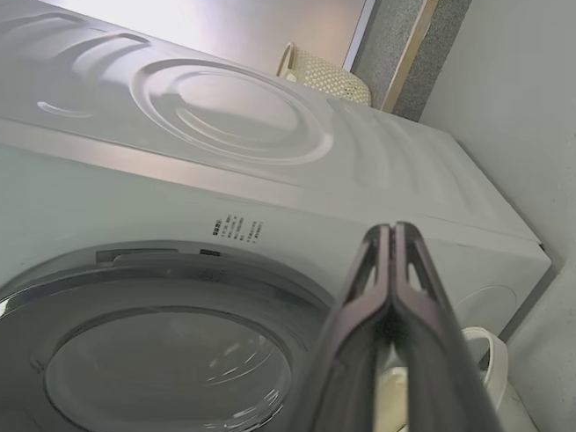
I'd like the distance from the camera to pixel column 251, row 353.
69.0 centimetres from the camera.
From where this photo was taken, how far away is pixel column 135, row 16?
123.0 centimetres or so.
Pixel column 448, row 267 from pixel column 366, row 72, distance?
About 82.7 centimetres.
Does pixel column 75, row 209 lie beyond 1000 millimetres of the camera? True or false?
false
